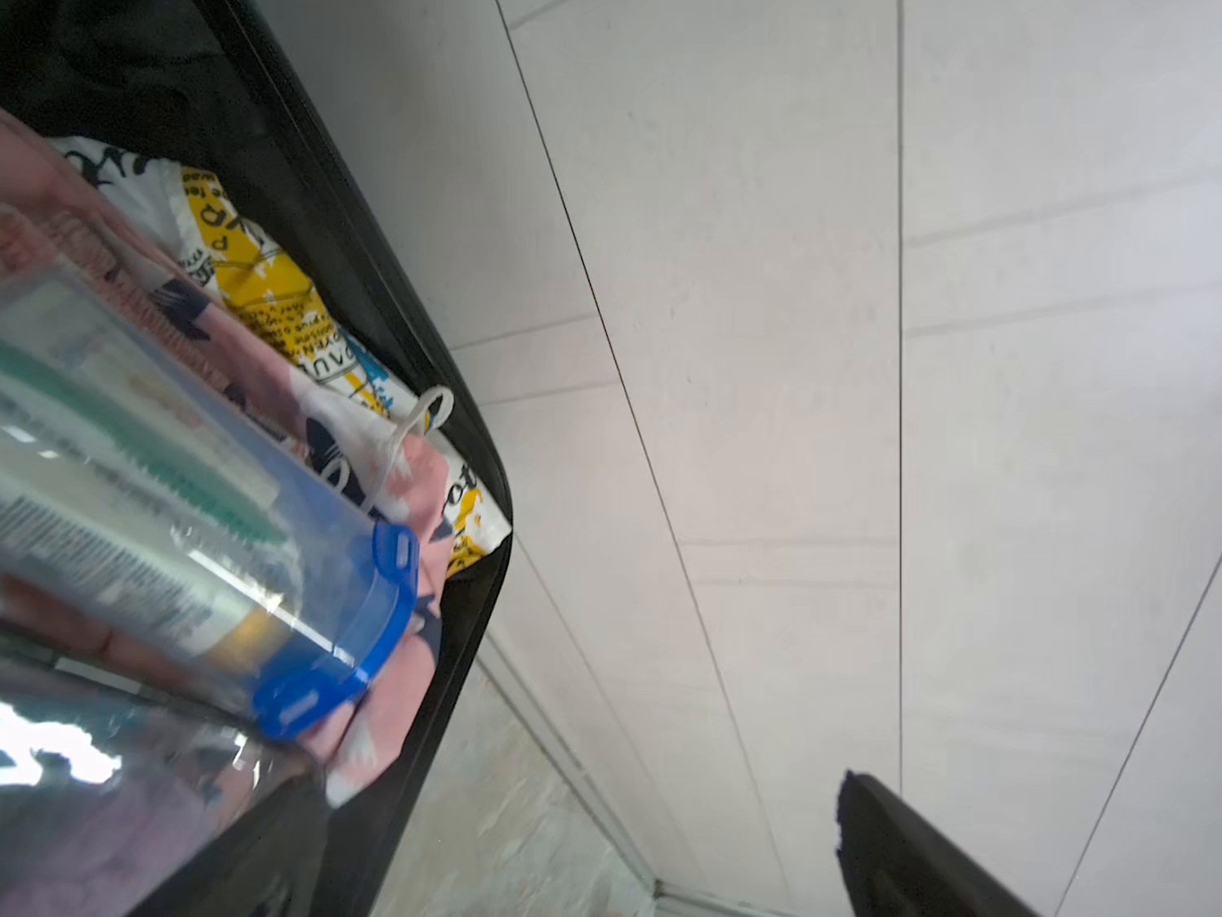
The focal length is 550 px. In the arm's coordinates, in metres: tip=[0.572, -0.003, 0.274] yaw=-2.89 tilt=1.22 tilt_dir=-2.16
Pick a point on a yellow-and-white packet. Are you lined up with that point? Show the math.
Yellow-and-white packet: pixel (265, 299)
Spot straight below the gripper: (69, 721)
Gap right in the image ~ 0.032 m
Gap up in the image ~ 0.143 m
Image right, in the arm's axes = (cos(yaw), sin(yaw)) = (cos(-2.89), sin(-2.89)) = (-0.969, -0.249)
Image up, in the arm's axes = (-sin(yaw), cos(yaw)) = (0.249, -0.969)
Move = gap right * image right + gap up * image up = 0.032 * (-0.969, -0.249) + 0.143 * (0.249, -0.969) = (0.005, -0.147) m
Target = tip + move = (0.572, -0.003) + (0.005, -0.147) = (0.577, -0.150) m
Distance to move = sqrt(0.005**2 + (-0.147)**2) = 0.147 m
Lined up (within 0.02 m)? 0.147 >= 0.02, so no
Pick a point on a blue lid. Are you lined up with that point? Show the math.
Blue lid: pixel (390, 588)
Spot straight below the gripper: (69, 721)
Gap right in the image ~ 0.082 m
Gap up in the image ~ 0.040 m
Image right, in the arm's axes = (cos(yaw), sin(yaw)) = (cos(-2.89), sin(-2.89)) = (-0.969, -0.249)
Image up, in the arm's axes = (-sin(yaw), cos(yaw)) = (0.249, -0.969)
Move = gap right * image right + gap up * image up = 0.082 * (-0.969, -0.249) + 0.040 * (0.249, -0.969) = (-0.069, -0.059) m
Target = tip + move = (0.572, -0.003) + (-0.069, -0.059) = (0.503, -0.062) m
Distance to move = sqrt((-0.069)**2 + (-0.059)**2) = 0.091 m
Lined up (within 0.02 m)? 0.091 >= 0.02, so no
